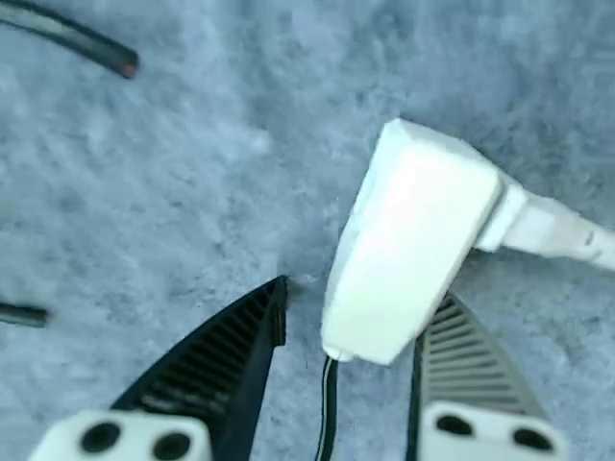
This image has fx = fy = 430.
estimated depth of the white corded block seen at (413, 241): 9.3 centimetres
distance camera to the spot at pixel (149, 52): 9.5 centimetres
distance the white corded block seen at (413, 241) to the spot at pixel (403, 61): 4.0 centimetres
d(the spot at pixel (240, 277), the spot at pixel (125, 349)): 4.3 centimetres
